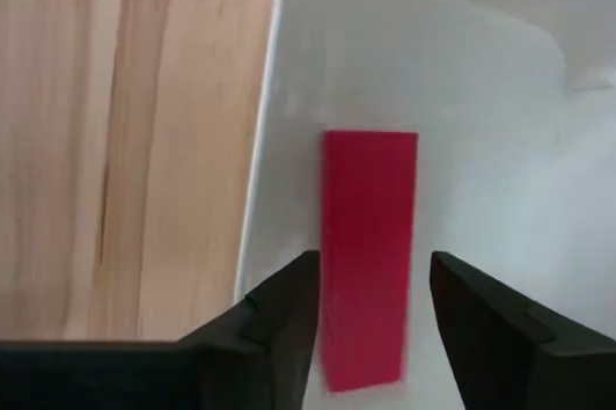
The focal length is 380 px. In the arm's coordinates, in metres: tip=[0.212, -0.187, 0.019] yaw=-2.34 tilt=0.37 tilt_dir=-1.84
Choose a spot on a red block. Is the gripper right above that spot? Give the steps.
Red block: at (368, 254)
Going straight down, the gripper lands at: (367, 258)
Error right in the picture ≈ 0.000 m
Error up in the picture ≈ 0.001 m
Picture right, in the arm's axes = (cos(yaw), sin(yaw)) = (cos(-2.34), sin(-2.34)) = (-0.696, -0.718)
Picture up, in the arm's axes = (-sin(yaw), cos(yaw)) = (0.718, -0.696)
Move = error right × picture right + error up × picture up = 0.000 × (-0.696, -0.718) + 0.001 × (0.718, -0.696) = (0.001, -0.001) m
Goal = tip + move = (0.212, -0.187) + (0.001, -0.001) = (0.213, -0.188) m
Length of the move = √(0.001² + (-0.001)²) = 0.001 m
Lined up (within 0.02 m)? 0.001 < 0.02, so yes
